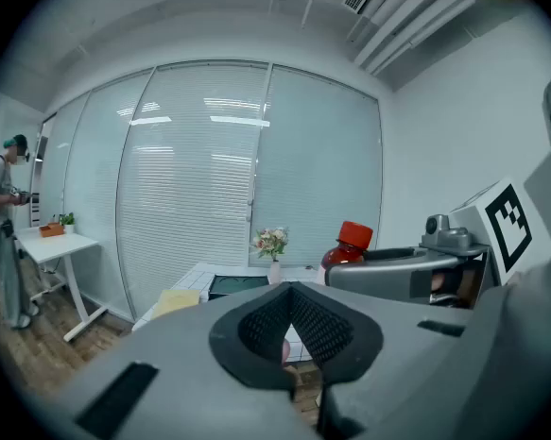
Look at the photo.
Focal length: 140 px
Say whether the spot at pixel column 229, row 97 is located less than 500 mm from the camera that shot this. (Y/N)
N

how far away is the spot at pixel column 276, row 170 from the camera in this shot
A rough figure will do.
Estimated at 938 mm.

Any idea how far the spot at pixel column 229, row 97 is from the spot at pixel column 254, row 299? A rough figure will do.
Looks like 1297 mm.

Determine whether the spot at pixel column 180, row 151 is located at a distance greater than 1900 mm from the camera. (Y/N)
N

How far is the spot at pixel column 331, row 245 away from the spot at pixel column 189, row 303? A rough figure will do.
Just about 934 mm.

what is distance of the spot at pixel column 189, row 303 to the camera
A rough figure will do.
Maybe 435 mm.

